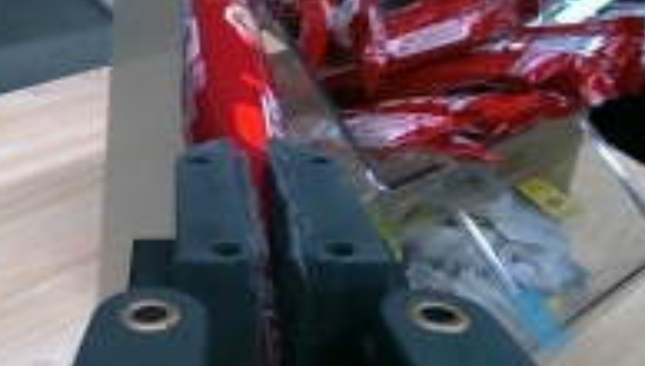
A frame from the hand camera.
**Question:** Range to the red coffee stick sachet at pixel column 224, row 61, in millimetres?
**Answer:** Approximately 136 millimeters.

**Question:** the depth at the point at column 497, row 111, in millimetres?
**Answer:** Close to 233 millimeters.

**Question:** How far does the camera sit from the point at column 603, row 201, in millimetres?
**Answer:** The depth is 452 millimeters.

**Question:** what depth is the point at column 334, row 121 at
(Unit: millimetres)
**Answer:** I'd say 214 millimeters.

**Question:** Determine whether the point at column 167, row 204 or the point at column 566, row 184 is closer to the camera.
**Answer:** The point at column 167, row 204 is nearer.

**Question:** the depth at the point at column 453, row 277, in millimetres?
**Answer:** Close to 397 millimeters.

**Question:** Please tell me the depth of the point at column 320, row 54 as seen from the camera. (Unit: millimetres)
**Answer:** 233 millimeters.

